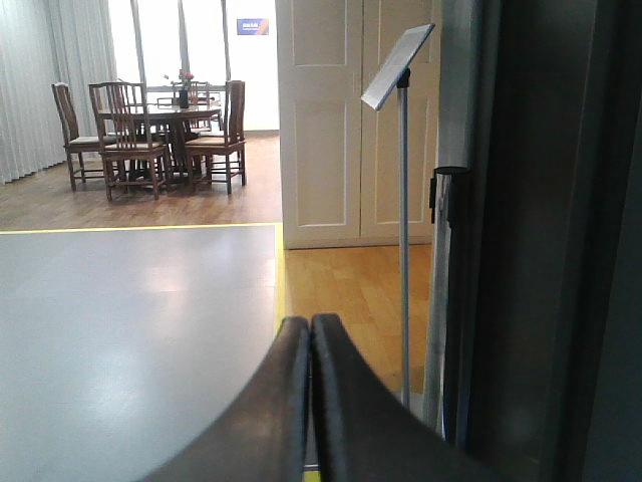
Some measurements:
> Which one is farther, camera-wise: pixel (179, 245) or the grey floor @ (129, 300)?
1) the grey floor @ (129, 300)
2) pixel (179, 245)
2)
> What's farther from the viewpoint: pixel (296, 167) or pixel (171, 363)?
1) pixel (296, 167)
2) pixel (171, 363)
1)
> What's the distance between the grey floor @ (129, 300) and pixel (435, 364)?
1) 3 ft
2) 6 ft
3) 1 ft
2)
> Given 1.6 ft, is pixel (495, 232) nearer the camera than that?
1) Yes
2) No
2)
